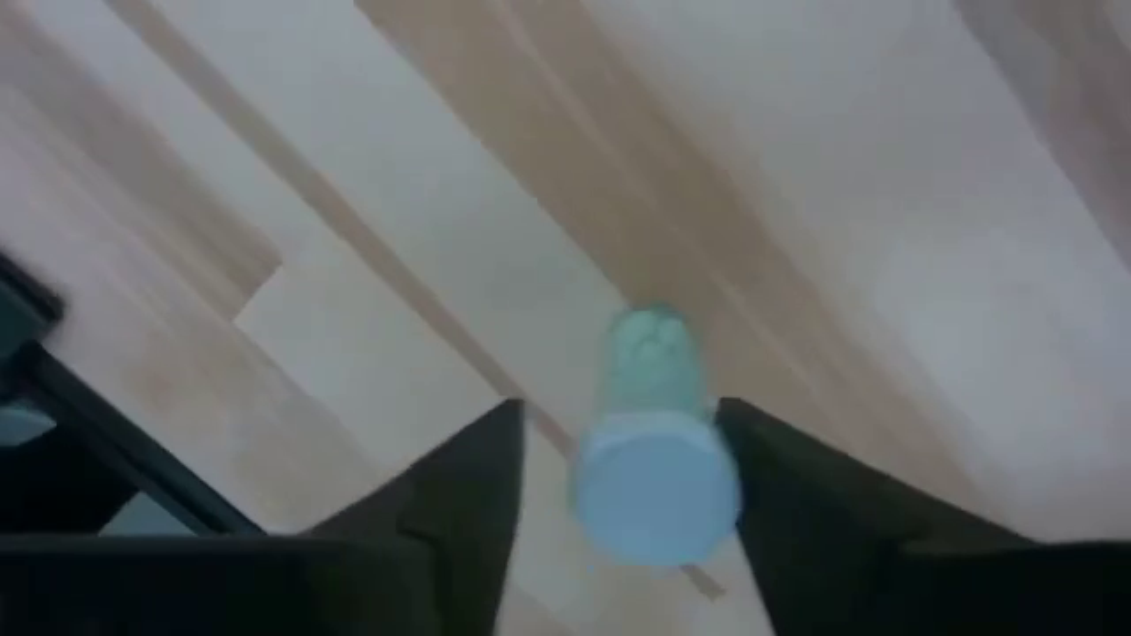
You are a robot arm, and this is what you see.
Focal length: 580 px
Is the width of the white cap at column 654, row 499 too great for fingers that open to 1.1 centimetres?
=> yes
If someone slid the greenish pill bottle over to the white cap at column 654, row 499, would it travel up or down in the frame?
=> down
